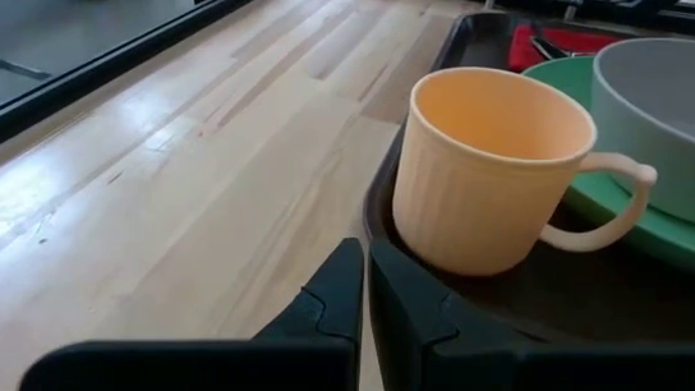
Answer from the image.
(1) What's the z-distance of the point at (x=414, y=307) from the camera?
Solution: 7.0 cm.
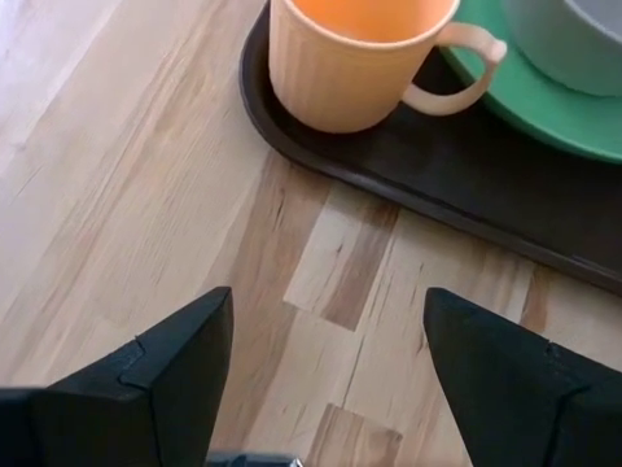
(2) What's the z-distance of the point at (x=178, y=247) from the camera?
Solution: 23.7 cm.
